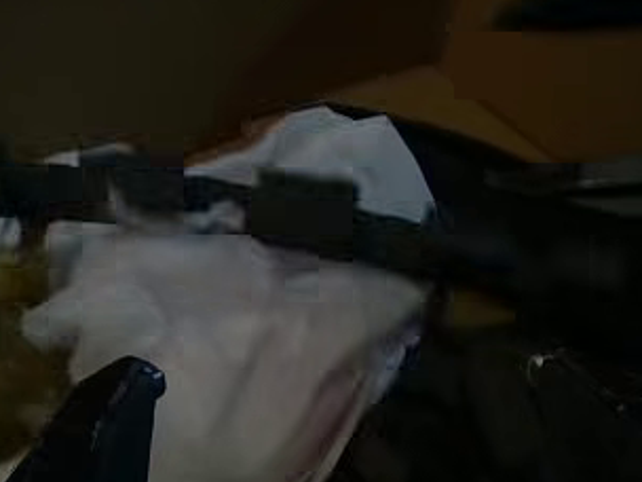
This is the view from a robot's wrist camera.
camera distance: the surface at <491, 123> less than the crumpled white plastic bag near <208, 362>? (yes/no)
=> No
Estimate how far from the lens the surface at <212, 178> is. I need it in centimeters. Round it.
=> Around 27 cm
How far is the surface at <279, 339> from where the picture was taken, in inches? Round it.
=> Around 10 in
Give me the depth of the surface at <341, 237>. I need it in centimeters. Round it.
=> Around 27 cm
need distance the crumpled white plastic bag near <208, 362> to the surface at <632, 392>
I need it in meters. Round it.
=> Around 0.17 m
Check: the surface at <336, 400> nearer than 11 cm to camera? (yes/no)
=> No
